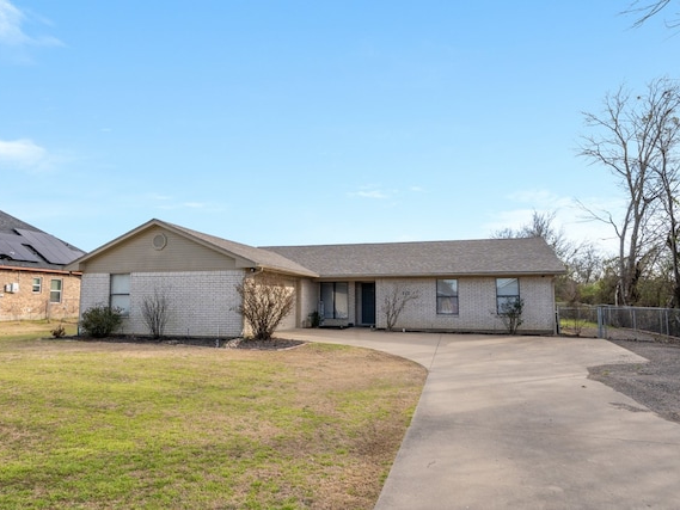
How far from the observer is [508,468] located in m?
4.16

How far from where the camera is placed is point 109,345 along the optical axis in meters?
13.4

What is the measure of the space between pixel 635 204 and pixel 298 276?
20.5 m

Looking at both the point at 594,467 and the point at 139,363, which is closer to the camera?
the point at 594,467

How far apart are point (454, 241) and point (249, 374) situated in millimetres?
17337

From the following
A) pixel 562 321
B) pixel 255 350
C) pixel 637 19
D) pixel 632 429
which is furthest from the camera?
pixel 562 321

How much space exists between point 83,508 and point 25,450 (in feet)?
5.22

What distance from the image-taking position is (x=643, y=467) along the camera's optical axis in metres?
4.23

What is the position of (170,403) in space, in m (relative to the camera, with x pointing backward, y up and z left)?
(-6.17, -2.00, 2.30)

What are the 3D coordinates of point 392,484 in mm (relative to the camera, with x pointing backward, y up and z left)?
(-3763, -1866, -425)

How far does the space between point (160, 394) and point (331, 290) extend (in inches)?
610

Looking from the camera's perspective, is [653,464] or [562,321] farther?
[562,321]

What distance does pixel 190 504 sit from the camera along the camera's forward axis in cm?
323

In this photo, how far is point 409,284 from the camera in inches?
787

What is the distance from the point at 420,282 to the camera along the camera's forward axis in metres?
19.9

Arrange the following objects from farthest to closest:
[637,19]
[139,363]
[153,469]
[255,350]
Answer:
[255,350], [139,363], [637,19], [153,469]

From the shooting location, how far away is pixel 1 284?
22.7 m

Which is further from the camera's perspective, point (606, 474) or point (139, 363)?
point (139, 363)

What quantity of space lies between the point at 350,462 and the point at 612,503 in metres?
2.07

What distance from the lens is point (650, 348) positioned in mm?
14175

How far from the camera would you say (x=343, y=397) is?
277 inches

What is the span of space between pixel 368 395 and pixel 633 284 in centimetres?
2481

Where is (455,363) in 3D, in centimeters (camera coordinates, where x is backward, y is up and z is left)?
(-1072, -251, -267)
